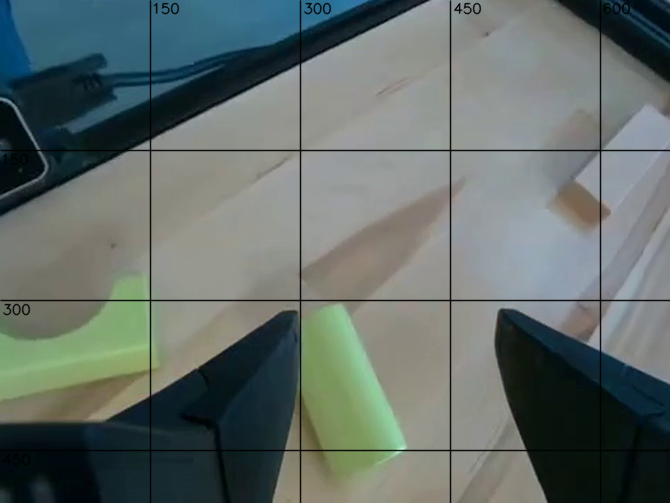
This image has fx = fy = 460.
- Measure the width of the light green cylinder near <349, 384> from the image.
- 2.9 centimeters
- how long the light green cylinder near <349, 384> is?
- 5.9 centimeters
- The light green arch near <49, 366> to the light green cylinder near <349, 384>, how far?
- 9.9 centimeters
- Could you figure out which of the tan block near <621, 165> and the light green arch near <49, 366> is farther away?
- the tan block
